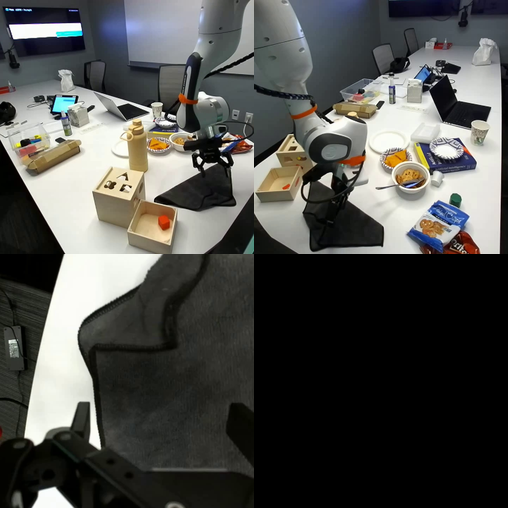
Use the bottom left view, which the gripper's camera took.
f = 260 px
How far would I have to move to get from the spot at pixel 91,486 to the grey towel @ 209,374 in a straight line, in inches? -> 5.5 inches
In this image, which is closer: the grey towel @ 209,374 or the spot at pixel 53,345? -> The grey towel @ 209,374.
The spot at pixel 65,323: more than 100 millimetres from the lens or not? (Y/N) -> Y
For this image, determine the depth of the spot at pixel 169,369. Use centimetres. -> The depth is 21.2 centimetres.
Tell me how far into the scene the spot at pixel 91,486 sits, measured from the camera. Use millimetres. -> Depth: 95 millimetres.
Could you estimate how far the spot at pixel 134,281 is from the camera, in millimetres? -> That's 215 millimetres.
